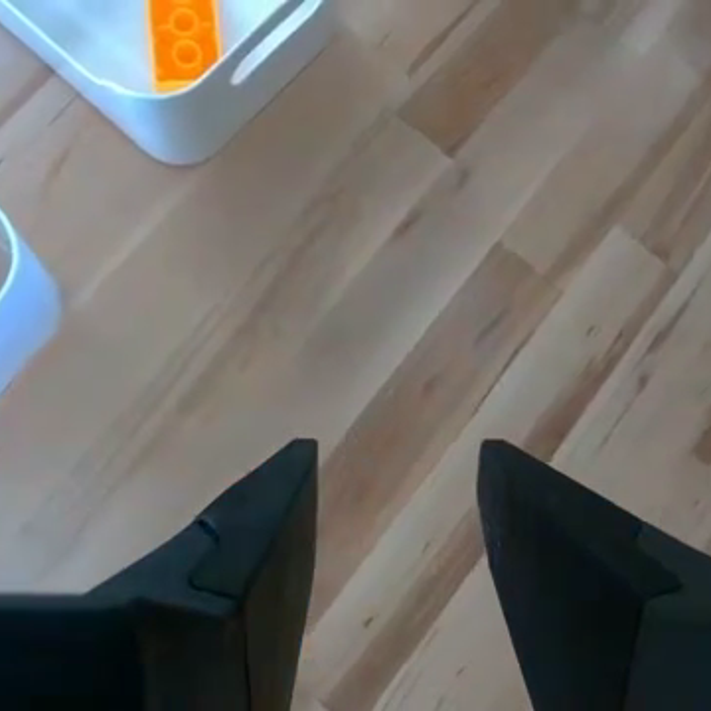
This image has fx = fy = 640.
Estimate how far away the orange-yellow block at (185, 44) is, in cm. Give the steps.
True size ≈ 3.2 cm
Opposite edges: (148, 47), (219, 42)
Size in the image = √((219 - 148)² + (47 - 42)²) = 71 px
Depth = focal length · true size / size in the image = 640 · 3.2 / 71 = 28.8 cm
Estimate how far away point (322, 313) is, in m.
0.307
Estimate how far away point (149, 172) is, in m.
0.308
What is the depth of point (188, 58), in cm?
29.4
